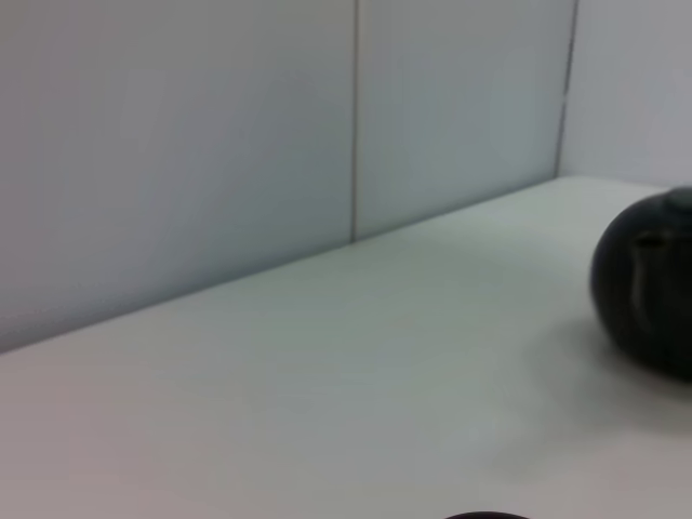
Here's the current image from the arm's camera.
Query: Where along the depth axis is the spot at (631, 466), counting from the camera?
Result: Roughly 28.1 cm.
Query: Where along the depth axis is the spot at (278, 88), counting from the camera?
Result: Roughly 49.4 cm.
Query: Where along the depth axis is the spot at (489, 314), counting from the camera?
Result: Roughly 43.7 cm.
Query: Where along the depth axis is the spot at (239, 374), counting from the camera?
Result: Roughly 36.2 cm.
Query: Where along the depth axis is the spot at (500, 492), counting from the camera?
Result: Roughly 26.6 cm.
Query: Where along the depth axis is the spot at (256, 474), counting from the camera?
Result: Roughly 27.9 cm.
